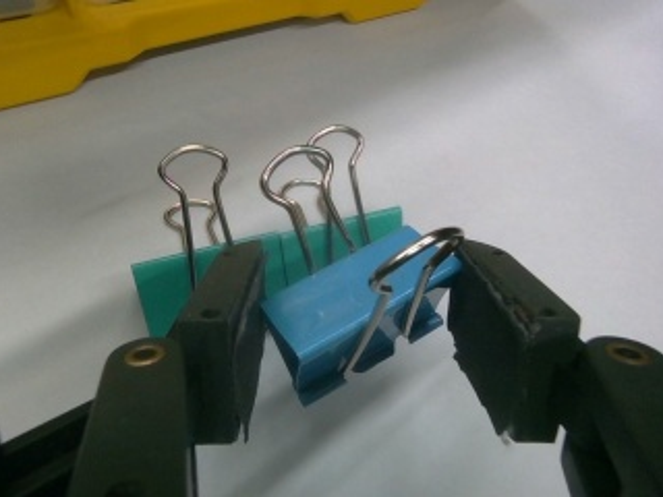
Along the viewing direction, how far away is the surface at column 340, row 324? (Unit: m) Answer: 0.078 m.
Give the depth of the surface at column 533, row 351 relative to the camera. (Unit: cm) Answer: 6.8 cm.
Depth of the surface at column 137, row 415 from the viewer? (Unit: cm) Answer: Its depth is about 5.3 cm.
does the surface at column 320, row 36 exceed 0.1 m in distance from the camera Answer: Yes
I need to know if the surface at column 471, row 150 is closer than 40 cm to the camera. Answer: Yes
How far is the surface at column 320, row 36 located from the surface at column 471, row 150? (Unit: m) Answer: Approximately 0.095 m.
